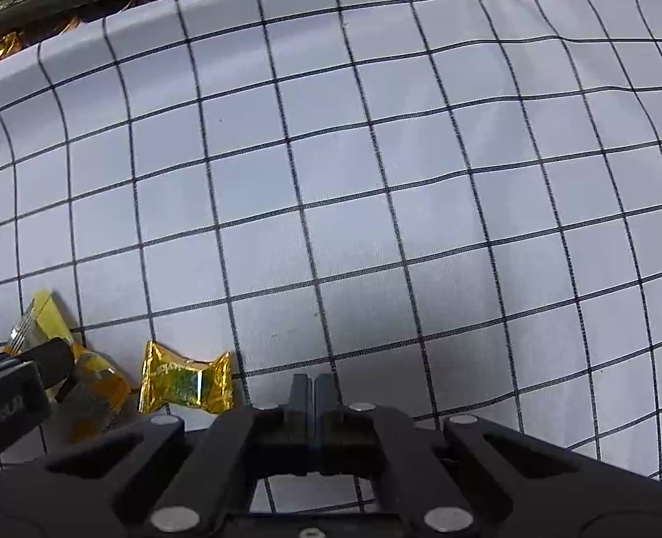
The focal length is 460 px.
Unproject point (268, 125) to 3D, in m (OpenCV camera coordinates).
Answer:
(-0.031, -0.071, 0.224)

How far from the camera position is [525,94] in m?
0.219

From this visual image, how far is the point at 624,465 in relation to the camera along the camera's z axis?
0.192 m

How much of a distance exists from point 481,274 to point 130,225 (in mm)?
173

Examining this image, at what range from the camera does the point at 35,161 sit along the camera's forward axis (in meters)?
0.228

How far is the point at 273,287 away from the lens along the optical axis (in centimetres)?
21.3

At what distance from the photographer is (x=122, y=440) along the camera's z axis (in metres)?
0.076

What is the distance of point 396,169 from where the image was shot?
217mm

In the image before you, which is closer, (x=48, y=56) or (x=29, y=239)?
(x=48, y=56)

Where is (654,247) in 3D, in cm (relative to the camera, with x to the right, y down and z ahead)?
(17.4, -1.2, 20.6)

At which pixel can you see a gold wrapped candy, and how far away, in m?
[185,377], 0.196 m

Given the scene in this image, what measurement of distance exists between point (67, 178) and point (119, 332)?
9.2cm

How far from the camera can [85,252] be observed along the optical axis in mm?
220

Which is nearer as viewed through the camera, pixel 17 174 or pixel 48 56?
pixel 48 56

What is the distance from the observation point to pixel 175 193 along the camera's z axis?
0.726ft

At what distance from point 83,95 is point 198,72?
0.068 meters

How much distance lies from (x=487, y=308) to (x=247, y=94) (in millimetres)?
159

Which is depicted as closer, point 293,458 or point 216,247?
point 293,458
